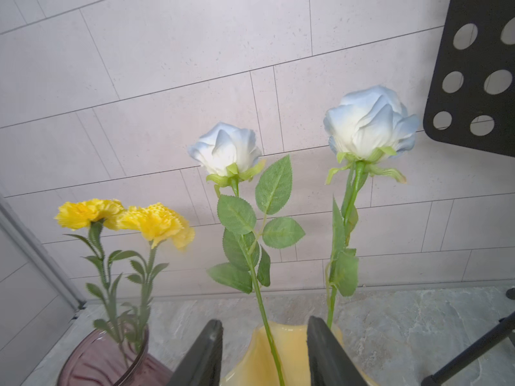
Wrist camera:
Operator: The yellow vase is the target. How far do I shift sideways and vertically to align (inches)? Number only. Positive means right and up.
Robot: [-0.5, -6.1]
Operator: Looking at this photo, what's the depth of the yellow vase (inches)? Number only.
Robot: 8.6
